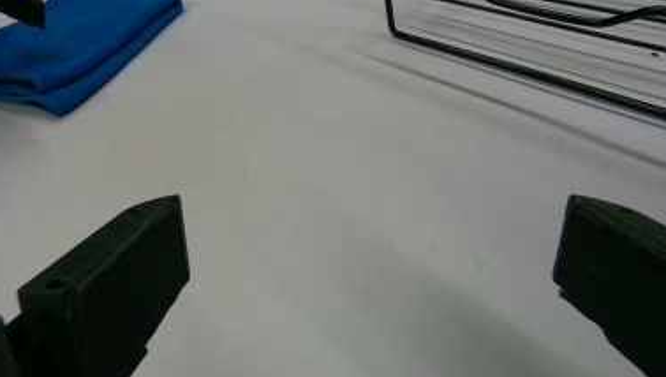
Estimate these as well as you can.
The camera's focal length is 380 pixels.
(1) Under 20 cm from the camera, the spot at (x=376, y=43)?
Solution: No
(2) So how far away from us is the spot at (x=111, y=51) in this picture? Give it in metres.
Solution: Around 0.301 m
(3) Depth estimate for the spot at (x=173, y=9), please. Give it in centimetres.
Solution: Around 33.6 cm
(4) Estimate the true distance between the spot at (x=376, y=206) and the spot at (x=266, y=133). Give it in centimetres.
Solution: Around 8.3 cm
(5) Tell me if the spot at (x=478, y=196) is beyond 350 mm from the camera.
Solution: No
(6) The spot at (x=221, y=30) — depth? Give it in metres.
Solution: Around 0.307 m
